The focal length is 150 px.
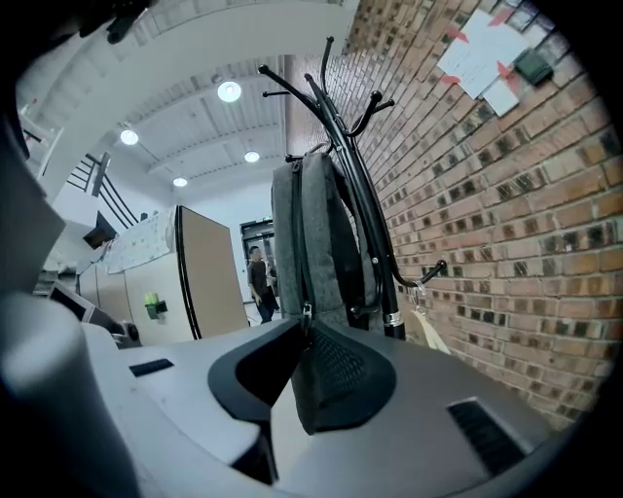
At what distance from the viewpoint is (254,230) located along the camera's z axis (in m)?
5.227

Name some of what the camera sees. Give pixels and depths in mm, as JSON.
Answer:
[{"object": "bag", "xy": [317, 233], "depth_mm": 142}, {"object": "black coat stand", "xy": [350, 146], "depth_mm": 268}]

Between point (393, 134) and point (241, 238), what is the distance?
210.44 inches

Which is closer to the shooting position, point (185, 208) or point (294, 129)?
point (185, 208)

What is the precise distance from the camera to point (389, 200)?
0.771 metres

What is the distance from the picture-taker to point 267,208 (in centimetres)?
515.0

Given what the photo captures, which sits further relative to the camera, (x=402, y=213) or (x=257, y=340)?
(x=402, y=213)

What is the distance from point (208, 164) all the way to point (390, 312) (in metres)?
6.448

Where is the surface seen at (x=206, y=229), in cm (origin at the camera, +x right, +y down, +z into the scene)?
(-103.0, -18.5, 129.4)

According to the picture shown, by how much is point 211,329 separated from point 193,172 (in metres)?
6.070

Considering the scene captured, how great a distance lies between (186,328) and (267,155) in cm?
578.9

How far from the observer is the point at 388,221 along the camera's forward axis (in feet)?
2.700

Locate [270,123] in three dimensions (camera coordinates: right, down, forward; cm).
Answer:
(-120.6, -380.1, 361.2)

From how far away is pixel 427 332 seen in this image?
20.8 centimetres

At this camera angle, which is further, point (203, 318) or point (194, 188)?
point (194, 188)

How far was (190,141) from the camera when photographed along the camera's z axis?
3.178 meters

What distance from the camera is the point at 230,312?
1.331 meters

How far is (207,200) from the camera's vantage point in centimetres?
477.1
